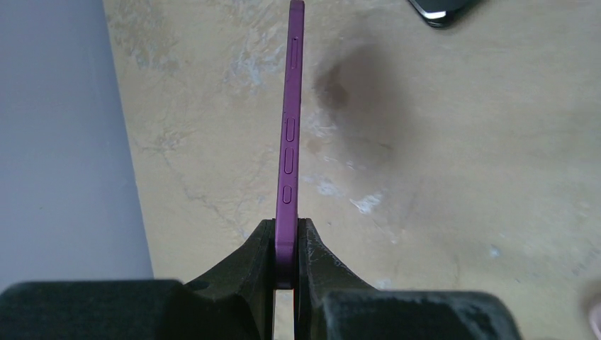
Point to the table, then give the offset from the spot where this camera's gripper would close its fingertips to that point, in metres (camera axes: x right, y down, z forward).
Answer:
(461, 177), offset (0.106, -0.022, 0.044)

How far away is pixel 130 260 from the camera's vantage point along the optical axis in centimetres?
43.8

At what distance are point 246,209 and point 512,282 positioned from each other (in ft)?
0.73

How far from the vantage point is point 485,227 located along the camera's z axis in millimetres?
190

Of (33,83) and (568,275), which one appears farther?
(33,83)

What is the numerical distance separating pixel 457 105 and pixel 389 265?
125 millimetres

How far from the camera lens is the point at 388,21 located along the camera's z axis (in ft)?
0.63

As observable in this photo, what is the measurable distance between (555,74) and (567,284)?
0.12 metres

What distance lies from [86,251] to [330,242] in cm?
33.6

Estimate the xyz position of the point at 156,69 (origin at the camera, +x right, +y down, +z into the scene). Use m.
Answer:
(-0.160, -0.112, 0.328)

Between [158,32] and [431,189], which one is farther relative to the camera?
[158,32]

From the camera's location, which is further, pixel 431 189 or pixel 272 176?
pixel 272 176

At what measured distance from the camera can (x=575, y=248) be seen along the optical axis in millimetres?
168

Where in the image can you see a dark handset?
(439,8)

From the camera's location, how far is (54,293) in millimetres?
33

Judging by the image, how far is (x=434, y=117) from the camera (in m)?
0.19

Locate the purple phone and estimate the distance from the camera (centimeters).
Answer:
(287, 142), 12.6 centimeters

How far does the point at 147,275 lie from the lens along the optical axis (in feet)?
1.49

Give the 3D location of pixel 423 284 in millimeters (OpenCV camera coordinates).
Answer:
(86, 81, 221)

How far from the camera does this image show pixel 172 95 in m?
0.32
